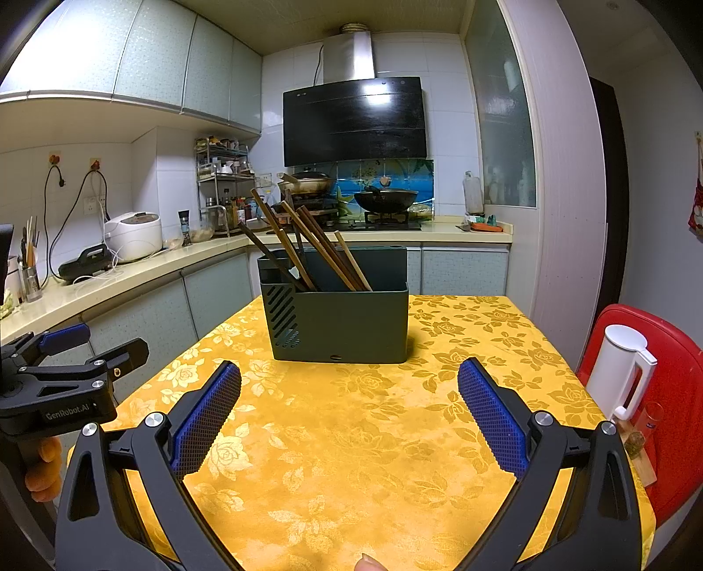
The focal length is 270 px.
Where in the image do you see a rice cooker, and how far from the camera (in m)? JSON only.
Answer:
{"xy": [134, 235], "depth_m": 0.843}

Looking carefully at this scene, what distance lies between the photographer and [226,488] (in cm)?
18.2

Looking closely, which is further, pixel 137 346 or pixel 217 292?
pixel 217 292

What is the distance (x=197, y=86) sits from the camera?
2.992 ft

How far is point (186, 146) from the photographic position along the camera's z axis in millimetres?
1142

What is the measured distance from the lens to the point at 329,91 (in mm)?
1291

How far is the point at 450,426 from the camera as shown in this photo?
255 mm

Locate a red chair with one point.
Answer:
(672,395)

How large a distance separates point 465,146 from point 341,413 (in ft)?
5.287

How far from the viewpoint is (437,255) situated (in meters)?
1.060

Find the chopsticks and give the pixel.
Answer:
(317, 251)

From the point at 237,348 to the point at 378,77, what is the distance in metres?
1.697

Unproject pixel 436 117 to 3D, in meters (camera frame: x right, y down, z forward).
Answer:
(0.524, -1.030, 1.331)

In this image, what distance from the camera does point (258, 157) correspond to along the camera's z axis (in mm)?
1633

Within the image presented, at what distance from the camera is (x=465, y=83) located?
1206mm

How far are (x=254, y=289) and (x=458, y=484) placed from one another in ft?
4.171

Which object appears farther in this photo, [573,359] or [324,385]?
[573,359]

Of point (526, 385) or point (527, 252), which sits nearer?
point (526, 385)

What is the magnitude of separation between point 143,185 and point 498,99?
70.71 inches

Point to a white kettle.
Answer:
(624,374)

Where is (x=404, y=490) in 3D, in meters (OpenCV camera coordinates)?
(0.049, 0.177, 0.185)

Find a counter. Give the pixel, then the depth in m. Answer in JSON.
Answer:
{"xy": [132, 277], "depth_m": 0.602}
